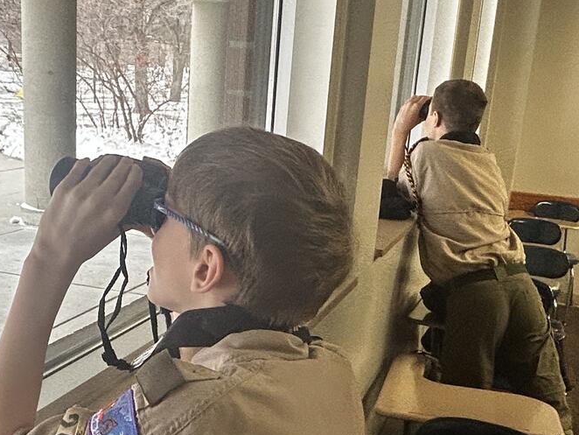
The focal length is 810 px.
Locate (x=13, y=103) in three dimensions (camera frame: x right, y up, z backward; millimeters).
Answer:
(-365, 147, -1082)

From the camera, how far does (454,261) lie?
267cm

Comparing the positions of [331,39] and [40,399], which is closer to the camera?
[40,399]

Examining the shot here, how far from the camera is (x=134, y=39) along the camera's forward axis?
1.44m

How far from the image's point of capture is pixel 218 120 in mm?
1769

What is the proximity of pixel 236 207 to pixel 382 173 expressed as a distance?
1568mm

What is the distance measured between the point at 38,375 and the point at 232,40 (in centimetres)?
106

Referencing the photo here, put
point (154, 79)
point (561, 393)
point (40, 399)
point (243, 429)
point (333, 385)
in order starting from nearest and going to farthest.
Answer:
point (243, 429), point (333, 385), point (40, 399), point (154, 79), point (561, 393)

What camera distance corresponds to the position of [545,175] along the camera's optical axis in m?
5.99

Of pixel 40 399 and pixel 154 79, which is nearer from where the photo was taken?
pixel 40 399

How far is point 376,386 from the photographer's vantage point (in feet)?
8.95

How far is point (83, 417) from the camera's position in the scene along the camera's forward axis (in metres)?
0.83

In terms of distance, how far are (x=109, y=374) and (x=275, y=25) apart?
3.14 ft

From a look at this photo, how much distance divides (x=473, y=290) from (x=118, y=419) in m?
2.04

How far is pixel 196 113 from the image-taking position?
5.60 feet

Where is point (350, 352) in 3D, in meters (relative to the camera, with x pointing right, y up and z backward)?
(0.16, -0.37, -2.16)

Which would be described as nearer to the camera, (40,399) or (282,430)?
(282,430)

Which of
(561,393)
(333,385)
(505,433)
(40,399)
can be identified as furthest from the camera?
(561,393)

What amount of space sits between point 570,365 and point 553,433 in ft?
9.27

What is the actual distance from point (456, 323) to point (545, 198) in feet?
11.8

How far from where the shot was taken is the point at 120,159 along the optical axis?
0.93 metres

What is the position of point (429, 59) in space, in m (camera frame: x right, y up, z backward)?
(0.62, 0.69, -3.74)

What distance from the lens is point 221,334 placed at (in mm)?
869
